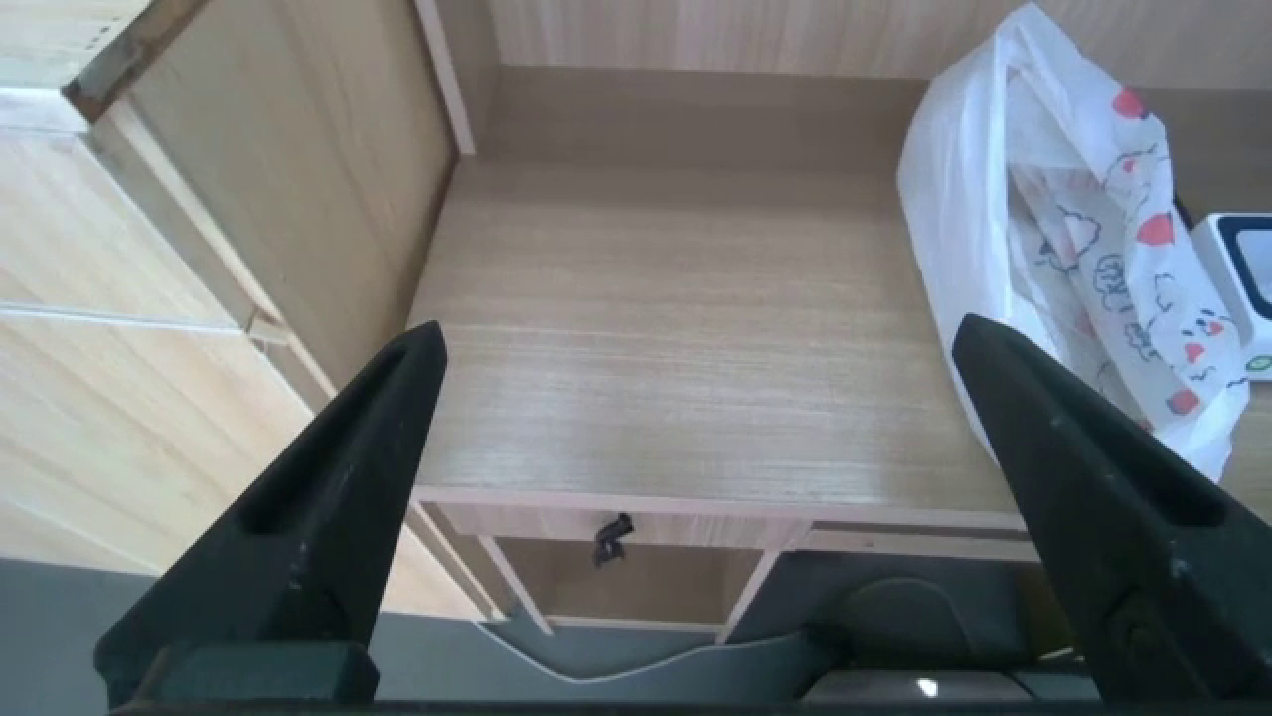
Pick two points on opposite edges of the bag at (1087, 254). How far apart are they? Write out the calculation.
Real span ≈ 17.1 cm
Edges: (933, 310), (1180, 221)
Span in pixels = sqrt((1180 - 933)^2 + (310 - 221)^2) = 263 px
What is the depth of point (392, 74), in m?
0.486
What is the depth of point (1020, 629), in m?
1.063
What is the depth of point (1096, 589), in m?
0.089
